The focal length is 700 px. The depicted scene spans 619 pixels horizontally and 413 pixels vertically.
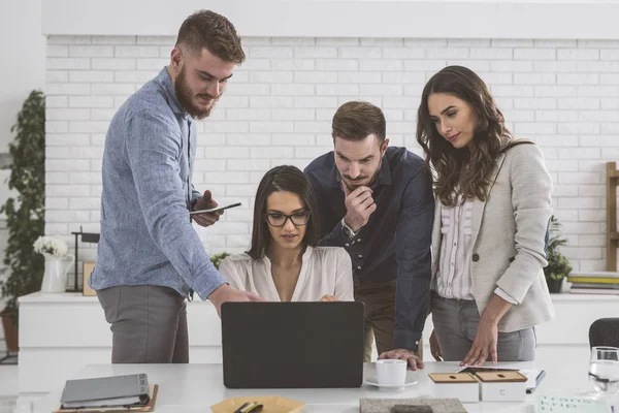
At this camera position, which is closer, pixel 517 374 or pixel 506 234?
pixel 517 374

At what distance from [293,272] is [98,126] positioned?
2.42 meters

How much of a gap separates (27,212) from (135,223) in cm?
368

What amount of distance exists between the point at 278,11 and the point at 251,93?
20.4 inches

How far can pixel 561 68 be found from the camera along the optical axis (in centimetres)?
440

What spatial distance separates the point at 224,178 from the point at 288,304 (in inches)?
110

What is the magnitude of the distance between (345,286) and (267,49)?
2.42m

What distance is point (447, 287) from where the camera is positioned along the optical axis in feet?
6.97

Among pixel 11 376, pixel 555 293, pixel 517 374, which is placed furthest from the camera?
pixel 11 376

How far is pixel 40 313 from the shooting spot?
378 cm

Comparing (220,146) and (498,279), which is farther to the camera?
(220,146)

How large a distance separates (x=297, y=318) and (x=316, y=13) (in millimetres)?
3052

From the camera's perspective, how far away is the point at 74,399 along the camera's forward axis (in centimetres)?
143

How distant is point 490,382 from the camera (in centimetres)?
152

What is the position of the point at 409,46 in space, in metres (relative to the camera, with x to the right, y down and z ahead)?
(0.62, -0.99, 4.34)

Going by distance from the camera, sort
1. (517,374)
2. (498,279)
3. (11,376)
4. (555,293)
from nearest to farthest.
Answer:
(517,374), (498,279), (555,293), (11,376)

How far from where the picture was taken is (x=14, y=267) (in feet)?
17.5

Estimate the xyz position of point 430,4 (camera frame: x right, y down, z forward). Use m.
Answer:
(0.75, -1.24, 4.29)

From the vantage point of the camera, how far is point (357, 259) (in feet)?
8.39

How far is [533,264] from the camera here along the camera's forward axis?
1942mm

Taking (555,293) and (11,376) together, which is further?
(11,376)

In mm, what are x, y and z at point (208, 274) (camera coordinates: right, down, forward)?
(-247, 166, 1712)

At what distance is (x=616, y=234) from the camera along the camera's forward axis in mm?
4250
